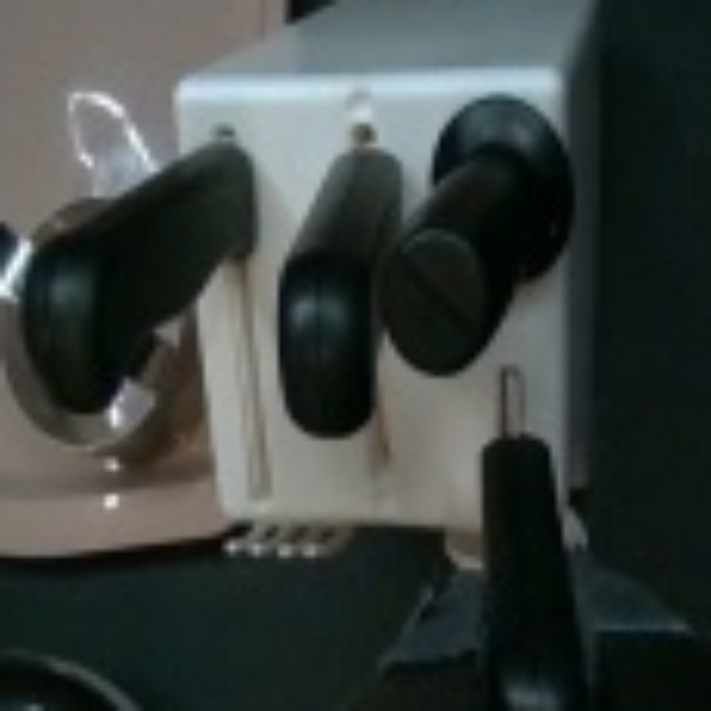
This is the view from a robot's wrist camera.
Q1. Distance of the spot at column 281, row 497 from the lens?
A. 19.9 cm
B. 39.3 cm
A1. A.

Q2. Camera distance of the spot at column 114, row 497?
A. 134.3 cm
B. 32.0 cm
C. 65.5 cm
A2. B.

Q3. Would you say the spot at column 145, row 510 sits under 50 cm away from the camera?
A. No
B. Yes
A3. B.

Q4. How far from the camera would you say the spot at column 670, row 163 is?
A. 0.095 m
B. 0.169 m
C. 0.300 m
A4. C.

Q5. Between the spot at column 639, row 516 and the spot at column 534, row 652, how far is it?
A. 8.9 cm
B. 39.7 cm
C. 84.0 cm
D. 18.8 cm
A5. D.

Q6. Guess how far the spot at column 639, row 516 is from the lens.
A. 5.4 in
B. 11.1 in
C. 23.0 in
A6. B.

